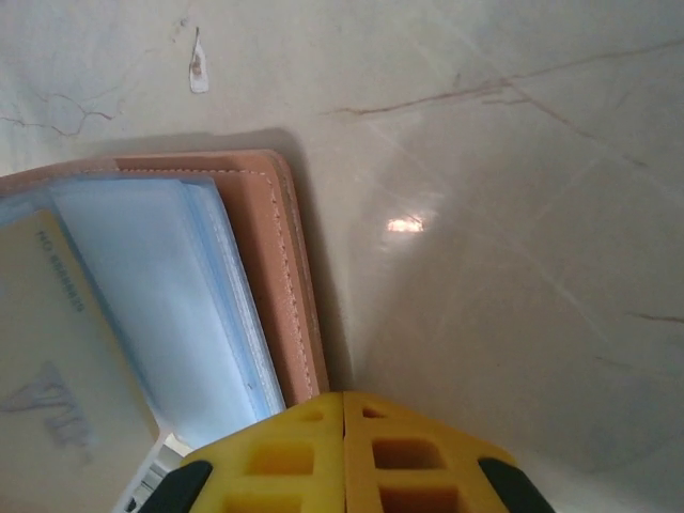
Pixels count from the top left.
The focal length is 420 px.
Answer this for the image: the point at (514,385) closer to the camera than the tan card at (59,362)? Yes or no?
Yes

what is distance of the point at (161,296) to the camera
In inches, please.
The depth is 4.1 inches.

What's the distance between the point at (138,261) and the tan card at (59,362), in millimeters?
Just about 37 millimeters.

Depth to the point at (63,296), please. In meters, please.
It's about 0.109 meters away.

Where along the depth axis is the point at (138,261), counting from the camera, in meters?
0.101 meters.

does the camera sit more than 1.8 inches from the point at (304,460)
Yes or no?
Yes

